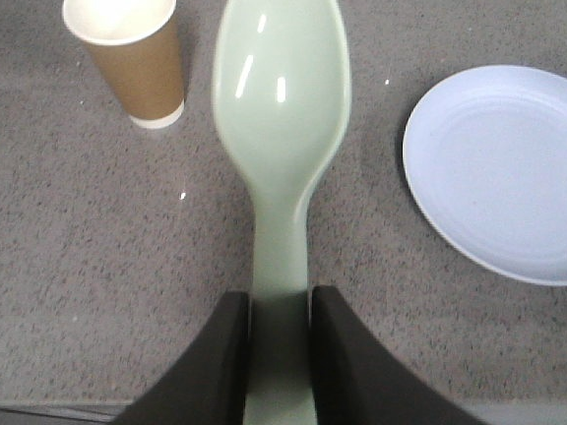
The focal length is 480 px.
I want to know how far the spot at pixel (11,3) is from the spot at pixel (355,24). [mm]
399 mm
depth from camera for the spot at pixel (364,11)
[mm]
556 mm
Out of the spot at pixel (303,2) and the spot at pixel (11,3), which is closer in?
the spot at pixel (303,2)
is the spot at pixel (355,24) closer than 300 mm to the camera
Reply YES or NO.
NO
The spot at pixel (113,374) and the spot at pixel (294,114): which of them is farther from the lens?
the spot at pixel (113,374)
